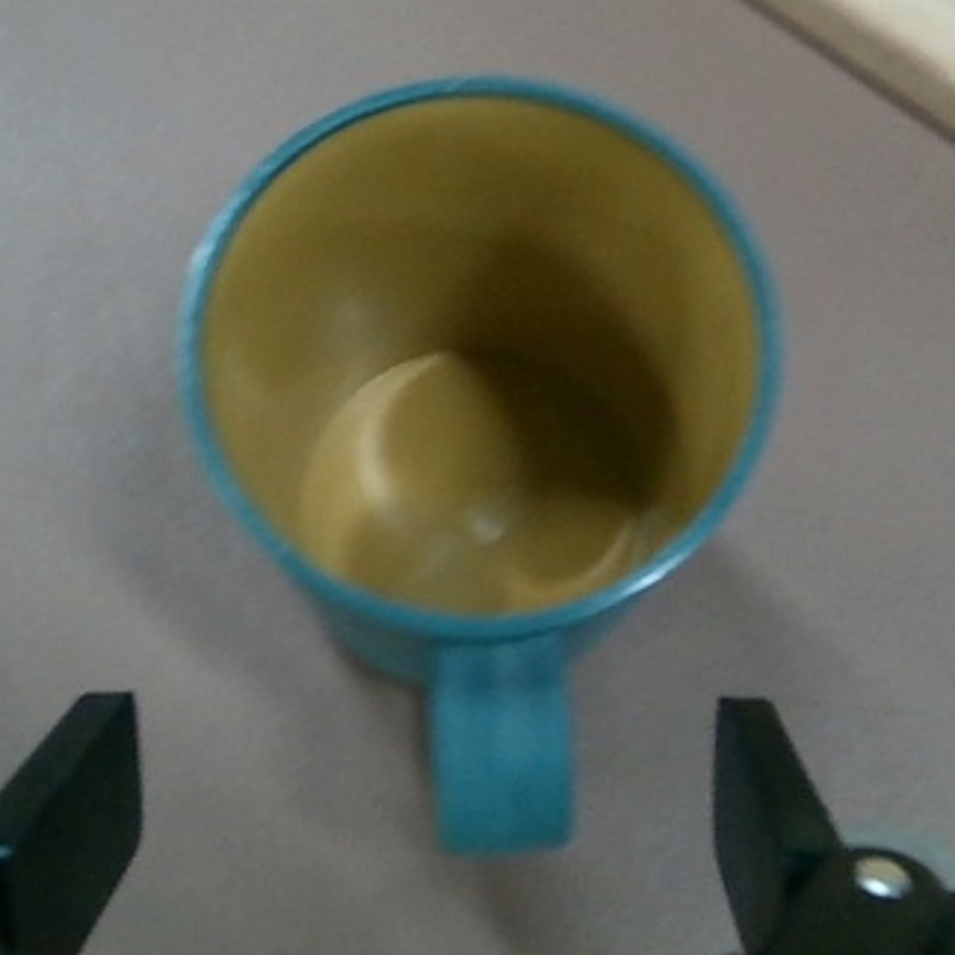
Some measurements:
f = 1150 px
Give the horizontal offset in the image from the fingertips to the cup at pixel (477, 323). [cm]

Right: 0.6 centimetres.

How much more forward travel do the fingers need to be level with the cup? [cm]

8.5 centimetres.

According to the camera on the gripper, do we move up or down to point at the cup?

Up.

